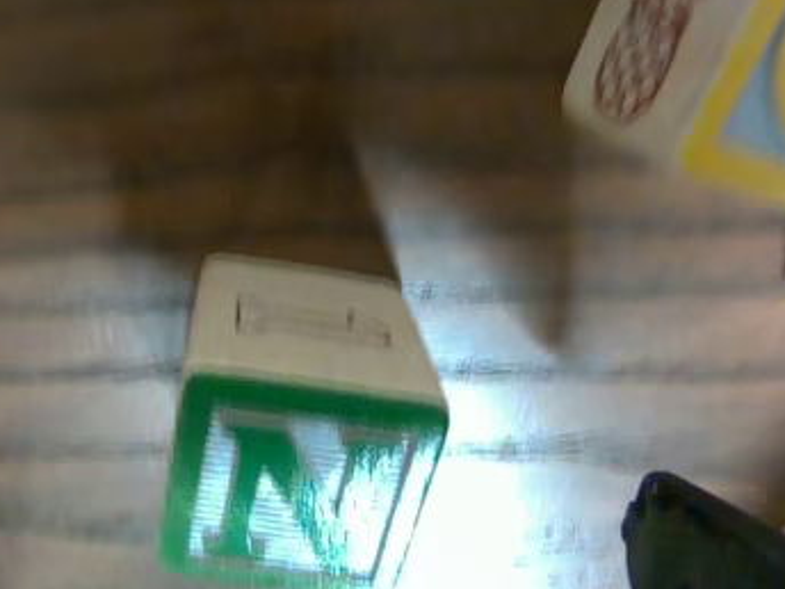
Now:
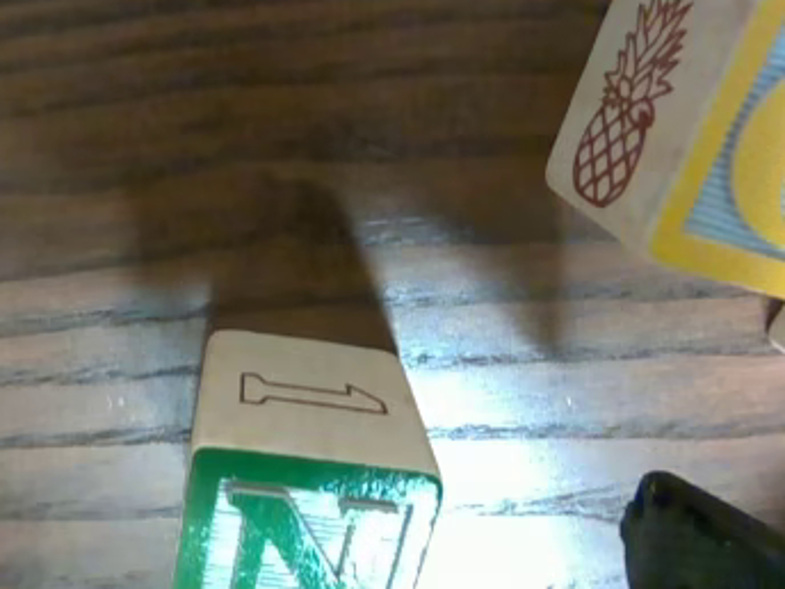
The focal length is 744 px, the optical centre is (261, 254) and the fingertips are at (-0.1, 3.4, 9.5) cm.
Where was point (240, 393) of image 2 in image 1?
[236, 321]
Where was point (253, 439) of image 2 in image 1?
[248, 371]
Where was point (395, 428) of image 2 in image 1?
[399, 360]
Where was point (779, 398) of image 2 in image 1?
out of view
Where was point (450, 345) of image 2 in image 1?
[456, 278]
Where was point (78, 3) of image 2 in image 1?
out of view
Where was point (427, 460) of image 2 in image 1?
[433, 393]
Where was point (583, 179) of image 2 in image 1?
[605, 96]
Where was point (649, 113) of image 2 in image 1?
[683, 18]
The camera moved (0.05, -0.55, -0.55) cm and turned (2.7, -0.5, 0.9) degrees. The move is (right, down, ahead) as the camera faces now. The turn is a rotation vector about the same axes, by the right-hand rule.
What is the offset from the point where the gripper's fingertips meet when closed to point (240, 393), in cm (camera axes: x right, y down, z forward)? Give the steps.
Same point in image 1: (236, 321)
Lens distortion: small
With the camera's turn undone = (236, 321) rotated by (-2.7, 0.5, -0.9) degrees = (244, 357)
Parallax in y = 357 − 393 = -36 px
Pixels from centre = 357 − 254 = 103 px
Depth = (focal length × move down − pixels from centre × move ahead) ÷ parallax = (744 × (-0.55) − 103 × (-0.55)) ÷ (-36) = (-409.2 − (-56.65)) ÷ (-36) = -352.55 ÷ (-36) = 9.8 cm
Right of the camera = (x − centre x) × depth ÷ focal length = (240 − 261) × 9.8 ÷ 744 = -0.3 cm
Down from the camera = (y − centre y) × depth ÷ focal length = (393 − 254) × 9.8 ÷ 744 = 1.8 cm
Offset = (right, down, depth) − fingertips = (-0.3, 1.8, 9.8) − (-0.1, 3.4, 9.5) = (-0.2, -1.6, 0.3) cm
Is that point where the fingertips would close? maybe
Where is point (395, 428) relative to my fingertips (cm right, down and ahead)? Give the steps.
Same point in image 1: (399, 360)
Lens distortion: small
With the camera's turn undone = (399, 360) rotated by (-2.7, 0.5, -0.9) degrees = (409, 394)
Parallax in y = 394 − 428 = -34 px
Pixels from centre = 394 − 254 = 140 px
Depth = (focal length × move down − pixels from centre × move ahead) ÷ parallax = (744 × (-0.55) − 140 × (-0.55)) ÷ (-34) = (-409.2 − (-77)) ÷ (-34) = -332.2 ÷ (-34) = 9.8 cm
Right of the camera = (x − centre x) × depth ÷ focal length = (395 − 261) × 9.8 ÷ 744 = 1.8 cm
Down from the camera = (y − centre y) × depth ÷ focal length = (428 − 254) × 9.8 ÷ 744 = 2.3 cm
Offset = (right, down, depth) − fingertips = (1.8, 2.3, 9.8) − (-0.1, 3.4, 9.5) = (1.9, -1.1, 0.3) cm
Is that point where the fingertips would close? maybe
